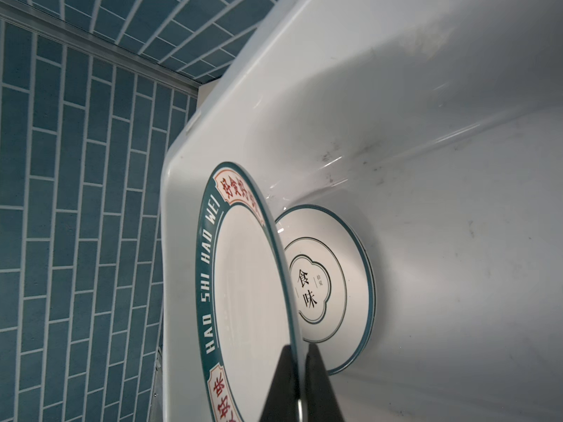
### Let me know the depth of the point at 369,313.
0.216m

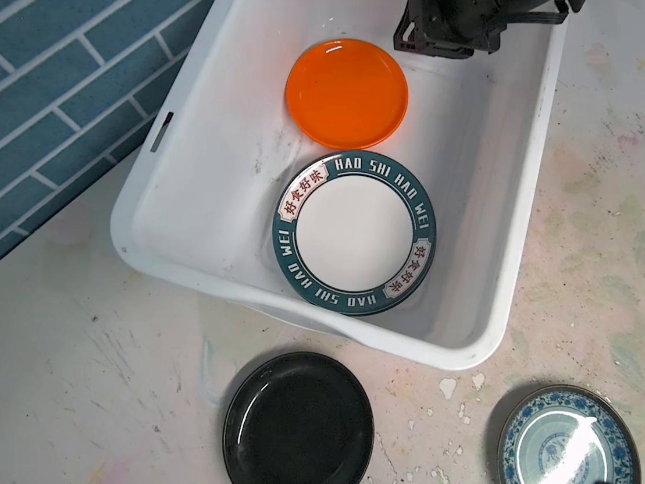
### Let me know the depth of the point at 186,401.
0.432m

